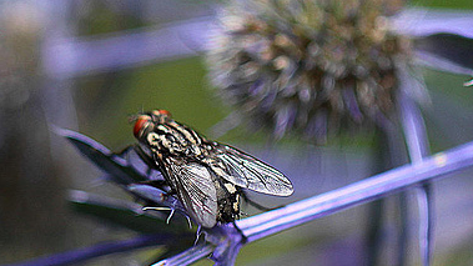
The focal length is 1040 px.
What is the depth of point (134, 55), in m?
0.087
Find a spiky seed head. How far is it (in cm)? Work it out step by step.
Location: (312, 48)
Opposite edges: (207, 55), (409, 40)
Size in pixels = √((409 − 207)² + (55 − 40)²) = 203 px
Real size ≈ 1.4 cm
Distance = focal length × real size / size in pixels = 1040 × 1.4 / 203 = 7.2 cm
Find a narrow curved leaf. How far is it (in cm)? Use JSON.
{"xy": [461, 55], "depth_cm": 6.2}
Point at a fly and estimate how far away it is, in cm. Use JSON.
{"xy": [205, 169], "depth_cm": 5.8}
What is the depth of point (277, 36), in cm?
7.1
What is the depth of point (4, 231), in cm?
8.7
